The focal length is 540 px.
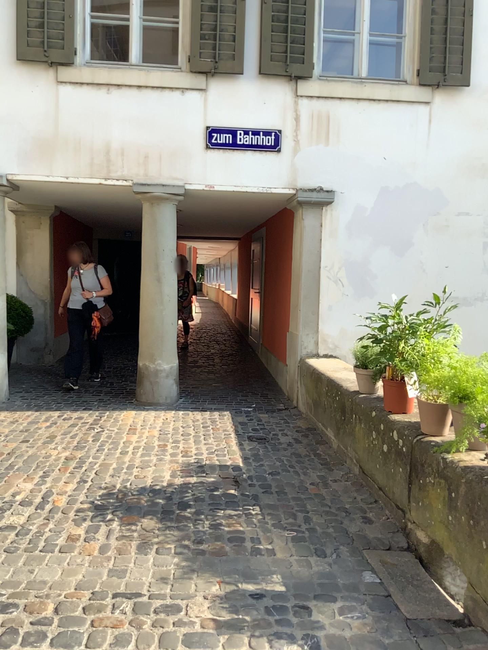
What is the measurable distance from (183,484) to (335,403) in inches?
56.3

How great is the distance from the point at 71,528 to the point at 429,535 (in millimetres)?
1895

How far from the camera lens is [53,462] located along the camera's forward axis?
3.87 m

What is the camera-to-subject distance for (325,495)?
11.6 feet

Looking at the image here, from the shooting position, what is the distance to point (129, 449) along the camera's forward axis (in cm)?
424

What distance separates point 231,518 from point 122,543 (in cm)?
66

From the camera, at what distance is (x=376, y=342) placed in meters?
3.47

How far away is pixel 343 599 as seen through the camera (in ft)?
7.97

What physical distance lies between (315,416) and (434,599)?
99.9 inches

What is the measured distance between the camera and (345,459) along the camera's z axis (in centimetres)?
411

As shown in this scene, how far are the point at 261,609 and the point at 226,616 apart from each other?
0.16m

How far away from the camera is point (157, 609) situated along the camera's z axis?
7.44 feet

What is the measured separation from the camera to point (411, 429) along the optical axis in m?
3.00

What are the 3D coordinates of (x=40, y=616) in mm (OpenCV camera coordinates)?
(-818, 1178, 2166)

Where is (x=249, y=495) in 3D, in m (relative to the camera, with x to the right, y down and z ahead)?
(0.03, 1.11, 3.49)

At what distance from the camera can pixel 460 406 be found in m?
2.75

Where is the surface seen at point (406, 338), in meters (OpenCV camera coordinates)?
(1.01, 0.09, 3.37)
